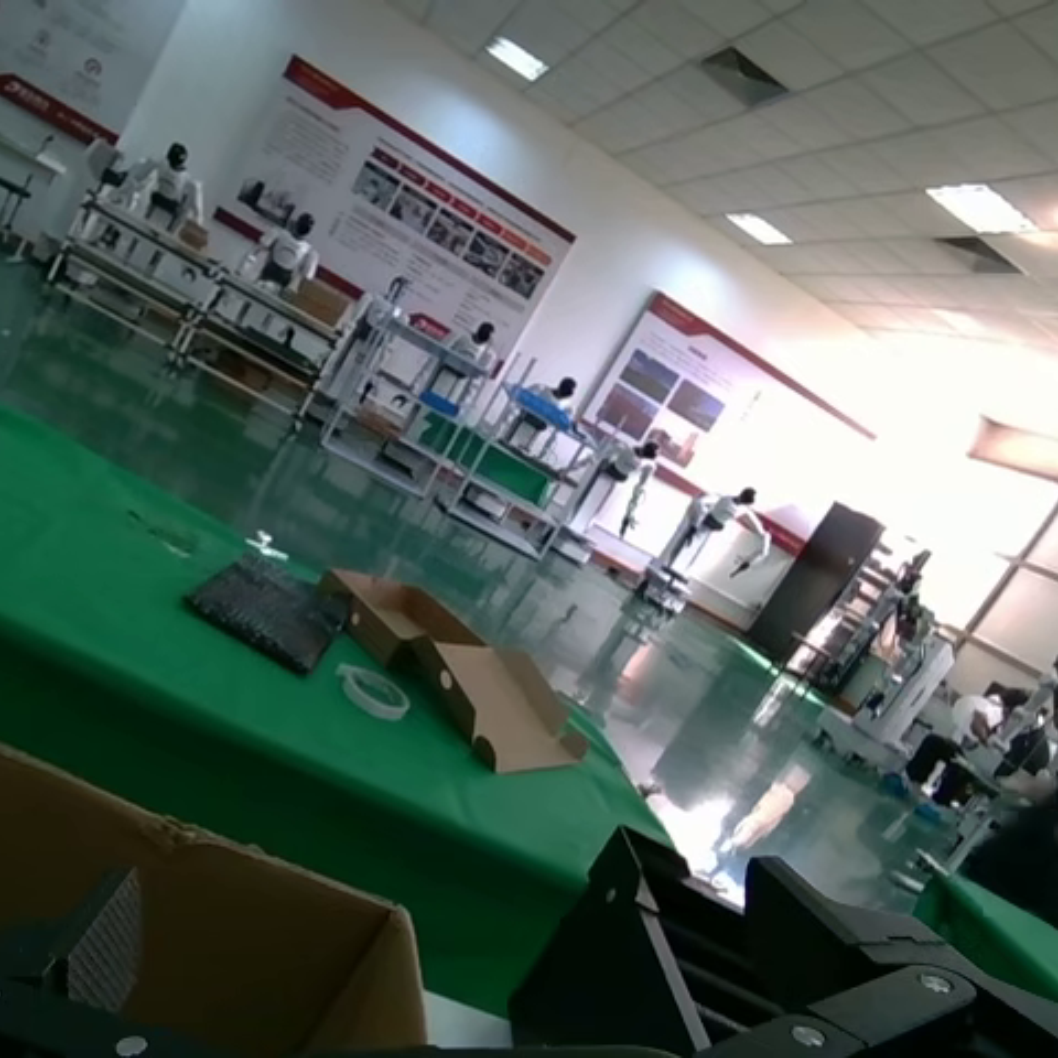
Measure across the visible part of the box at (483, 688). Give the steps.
True span ~ 41.4 cm
Endpoints: (363, 574), (563, 763)
Span in the image = sqrt((563 - 363)**2 + (763 - 574)**2) = 275 px
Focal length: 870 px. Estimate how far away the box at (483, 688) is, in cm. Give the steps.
Distance from the camera = focal length * true span / span in the image = 870 * 41.4 / 275 = 131.0 cm
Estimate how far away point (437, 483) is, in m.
7.049
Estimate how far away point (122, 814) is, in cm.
36.0
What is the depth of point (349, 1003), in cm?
38.4
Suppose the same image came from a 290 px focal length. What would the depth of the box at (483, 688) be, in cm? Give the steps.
Distance from the camera = focal length * true span / span in the image = 290 * 41.4 / 275 = 43.7 cm
